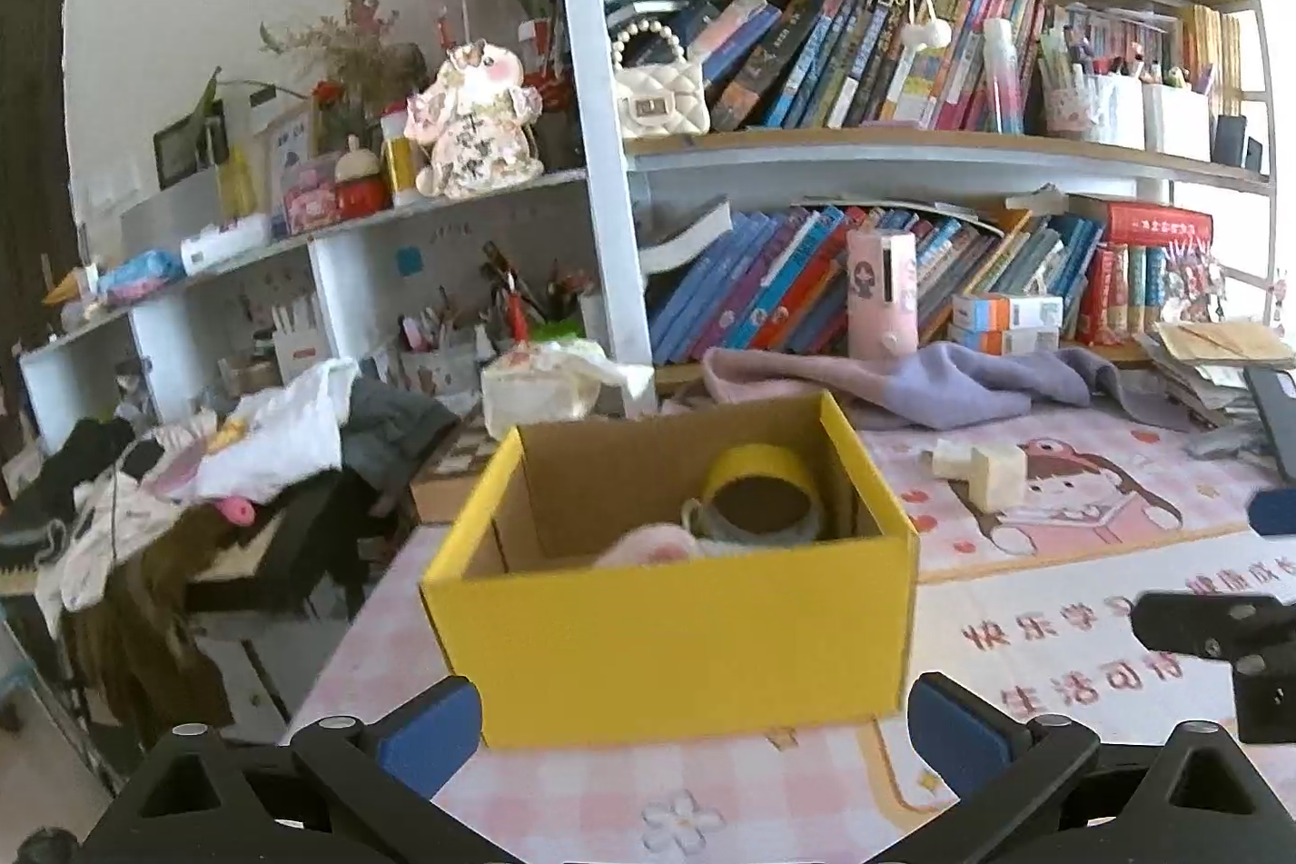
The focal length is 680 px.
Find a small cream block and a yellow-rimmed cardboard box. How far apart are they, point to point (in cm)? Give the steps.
Small cream block: pixel (1000, 470), depth ≈ 51.6 cm
Yellow-rimmed cardboard box: pixel (576, 654), depth ≈ 32.3 cm
Gap across the image ≈ 32.5 cm
Depth gap = 51.6 − 32.3 = 19.3 cm
Straight-line distance = √(gap across the image² + depth gap²) = √(32.5² + 19.3²) = 37.8 cm
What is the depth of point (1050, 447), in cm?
63.7
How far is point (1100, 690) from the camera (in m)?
0.344
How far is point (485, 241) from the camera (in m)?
0.954
